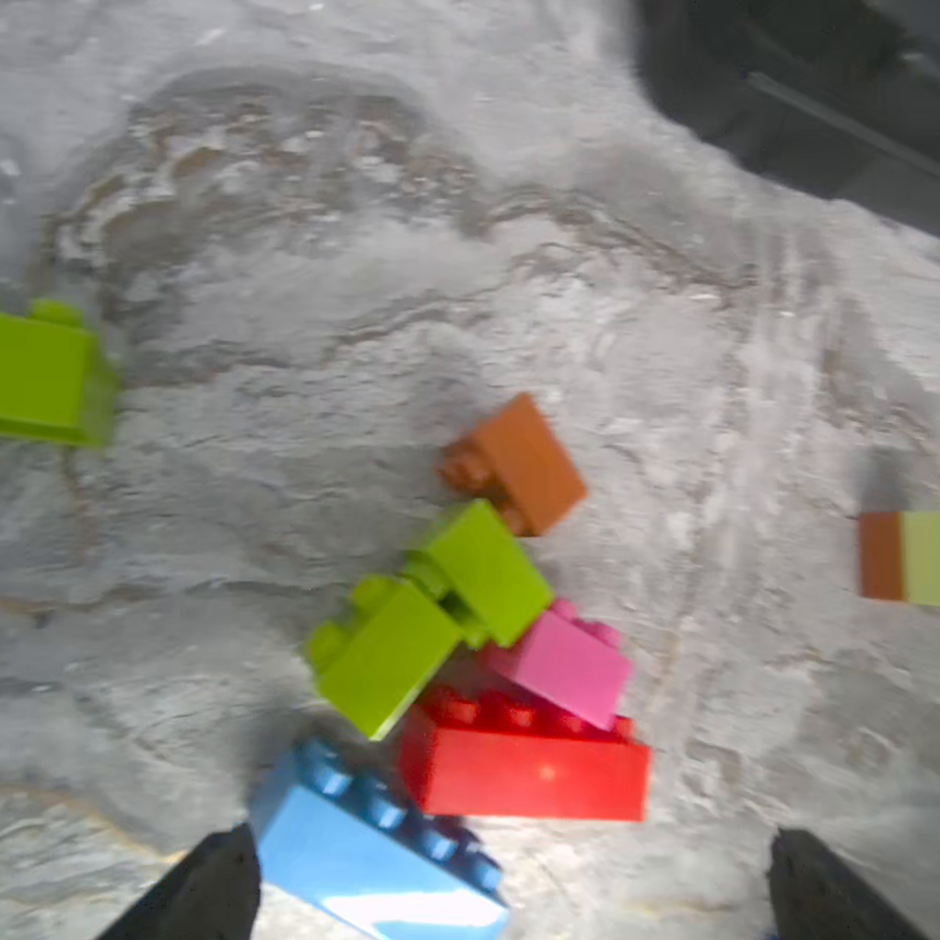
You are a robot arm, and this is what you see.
In a mirror-image copy of this photo, is the pink brick at <567, 665> to the left or right of the long light blue brick at <380, 856>?
Answer: left
With y pointing up, when moving the mouse from the pink brick at <567, 665> to the long light blue brick at <380, 856>, is the vertical offset positive or negative?
Answer: negative
If each object's y is its pixel distance from the top edge of the image, which is nearer zero, the orange brick at <518, 464> or the long light blue brick at <380, 856>?
Answer: the orange brick
